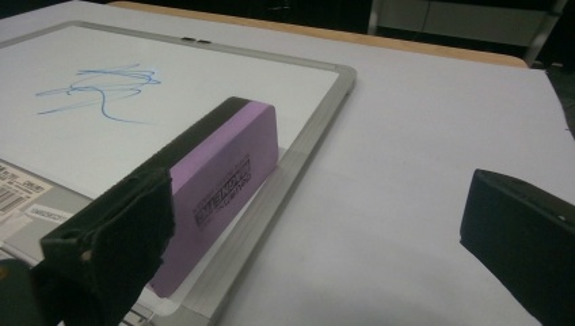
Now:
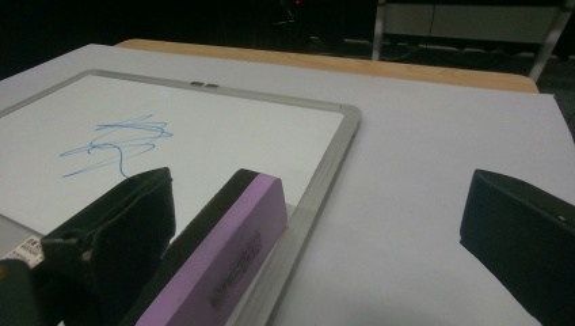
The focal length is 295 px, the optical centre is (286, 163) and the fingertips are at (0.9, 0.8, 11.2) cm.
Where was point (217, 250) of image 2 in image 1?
[205, 161]
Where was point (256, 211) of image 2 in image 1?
[248, 131]
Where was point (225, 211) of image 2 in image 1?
[215, 129]
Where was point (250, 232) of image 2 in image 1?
[240, 154]
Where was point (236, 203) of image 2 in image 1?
[227, 122]
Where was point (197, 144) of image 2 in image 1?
[185, 91]
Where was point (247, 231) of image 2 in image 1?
[237, 151]
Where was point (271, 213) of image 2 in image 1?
[263, 143]
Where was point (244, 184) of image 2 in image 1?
[236, 108]
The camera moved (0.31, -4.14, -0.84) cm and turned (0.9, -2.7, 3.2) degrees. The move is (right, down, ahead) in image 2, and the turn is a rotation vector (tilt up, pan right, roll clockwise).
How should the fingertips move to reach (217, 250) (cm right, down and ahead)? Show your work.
Same point in image 1: (205, 161)
Lens distortion: small
With the camera's turn undone = (205, 161) rotated by (-0.9, 2.7, -3.2) degrees = (220, 170)
Disparity in y = 170 - 250 = -80 px
Pixels from centre = 170 - 163 = 7 px
Depth = (focal length · move down - pixels from centre · move ahead) / disparity = (295 · (-4.14) - 7 · (-0.84)) / (-80) = (-1221.3 - (-5.88)) / (-80) = -1215.42 / (-80) = 15.2 cm
Right of the camera = (x - centre x) · depth / focal length = (217 - 286) · 15.2 / 295 = -3.6 cm
Down from the camera = (y - centre y) · depth / focal length = (250 - 163) · 15.2 / 295 = 4.5 cm
Offset = (right, down, depth) - fingertips = (-3.6, 4.5, 15.2) - (0.9, 0.8, 11.2) = (-4.5, 3.7, 4.0) cm
Between the fingers? no
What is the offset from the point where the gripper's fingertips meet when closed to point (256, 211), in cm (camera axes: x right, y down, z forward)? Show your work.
Same point in image 1: (248, 131)
Lens distortion: small
With the camera's turn undone = (248, 131) rotated by (-0.9, 2.7, -3.2) degrees = (261, 138)
Disparity in y = 138 - 211 = -73 px
Pixels from centre = 138 - 163 = -25 px
Depth = (focal length · move down - pixels from centre · move ahead) / disparity = (295 · (-4.14) - (-25) · (-0.84)) / (-73) = (-1221.3 - 21) / (-73) = -1242.3 / (-73) = 17.0 cm
Right of the camera = (x - centre x) · depth / focal length = (256 - 286) · 17.0 / 295 = -1.7 cm
Down from the camera = (y - centre y) · depth / focal length = (211 - 163) · 17.0 / 295 = 2.8 cm
Offset = (right, down, depth) - fingertips = (-1.7, 2.8, 17.0) - (0.9, 0.8, 11.2) = (-2.6, 2.0, 5.8) cm
Between the fingers? no
